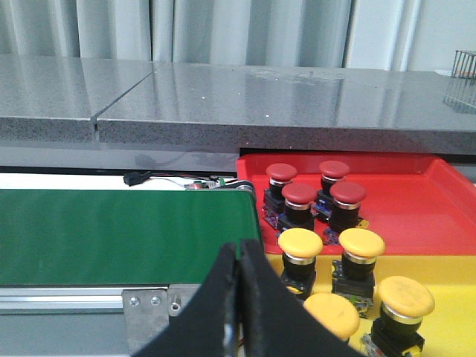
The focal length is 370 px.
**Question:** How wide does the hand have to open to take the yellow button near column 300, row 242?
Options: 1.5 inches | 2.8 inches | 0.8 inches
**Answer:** 1.5 inches

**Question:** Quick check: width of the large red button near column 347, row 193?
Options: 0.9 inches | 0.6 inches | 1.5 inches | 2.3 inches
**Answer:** 1.5 inches

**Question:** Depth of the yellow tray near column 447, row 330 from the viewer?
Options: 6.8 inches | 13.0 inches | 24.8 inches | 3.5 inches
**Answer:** 13.0 inches

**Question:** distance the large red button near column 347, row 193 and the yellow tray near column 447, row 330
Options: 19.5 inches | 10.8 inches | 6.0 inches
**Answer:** 6.0 inches

